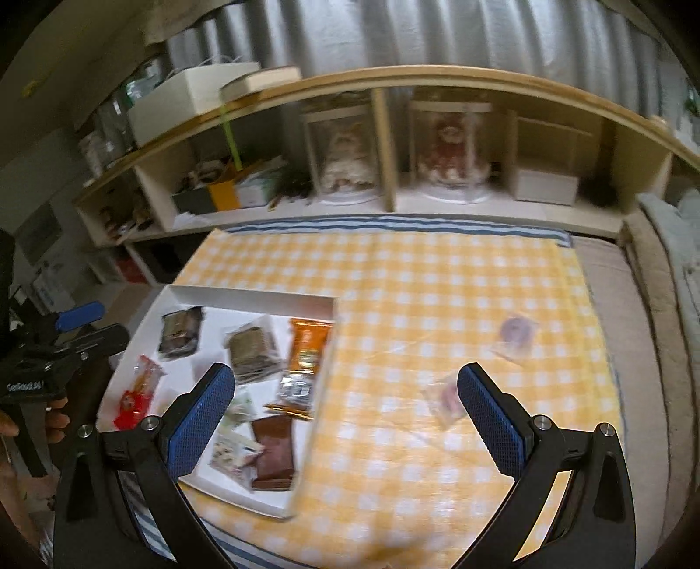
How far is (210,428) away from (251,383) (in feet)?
0.861

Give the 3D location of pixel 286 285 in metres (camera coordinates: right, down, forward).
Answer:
(-0.094, -0.002, 0.437)

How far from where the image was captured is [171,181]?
0.697m

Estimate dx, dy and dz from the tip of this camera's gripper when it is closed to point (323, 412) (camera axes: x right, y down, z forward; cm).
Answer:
(-2.4, 11.1, 16.2)

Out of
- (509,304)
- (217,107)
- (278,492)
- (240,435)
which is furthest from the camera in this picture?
(217,107)

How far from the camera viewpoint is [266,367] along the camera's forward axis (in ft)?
1.032

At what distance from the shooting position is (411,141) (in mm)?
528

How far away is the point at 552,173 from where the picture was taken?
0.422 meters

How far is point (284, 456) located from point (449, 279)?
33.3cm

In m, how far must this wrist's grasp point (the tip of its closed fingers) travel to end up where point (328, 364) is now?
0.196

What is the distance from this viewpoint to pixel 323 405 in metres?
0.296

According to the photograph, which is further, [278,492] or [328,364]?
[328,364]

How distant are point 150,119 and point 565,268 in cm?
93.3

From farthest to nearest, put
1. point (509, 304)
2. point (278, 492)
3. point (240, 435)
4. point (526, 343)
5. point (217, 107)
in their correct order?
point (217, 107)
point (509, 304)
point (526, 343)
point (240, 435)
point (278, 492)

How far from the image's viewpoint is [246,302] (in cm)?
39.0

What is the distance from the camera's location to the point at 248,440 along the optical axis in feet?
0.843

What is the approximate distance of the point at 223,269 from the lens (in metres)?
0.491

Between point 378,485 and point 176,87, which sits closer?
point 378,485

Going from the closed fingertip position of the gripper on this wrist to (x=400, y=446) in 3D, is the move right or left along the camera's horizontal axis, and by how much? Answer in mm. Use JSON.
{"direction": "right", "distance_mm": 62}

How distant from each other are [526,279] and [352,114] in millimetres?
439

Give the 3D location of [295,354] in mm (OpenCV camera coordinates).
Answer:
(-59, 83, 316)

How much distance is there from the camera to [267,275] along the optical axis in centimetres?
45.8

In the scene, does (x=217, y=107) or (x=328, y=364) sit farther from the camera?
(x=217, y=107)

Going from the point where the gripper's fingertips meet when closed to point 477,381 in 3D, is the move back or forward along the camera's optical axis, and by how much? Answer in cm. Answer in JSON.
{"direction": "back", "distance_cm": 4.2}

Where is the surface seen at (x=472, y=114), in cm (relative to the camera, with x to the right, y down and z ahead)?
(24.6, -32.9, 38.9)

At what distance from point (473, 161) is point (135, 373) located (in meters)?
0.723

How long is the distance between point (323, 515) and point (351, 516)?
29 millimetres
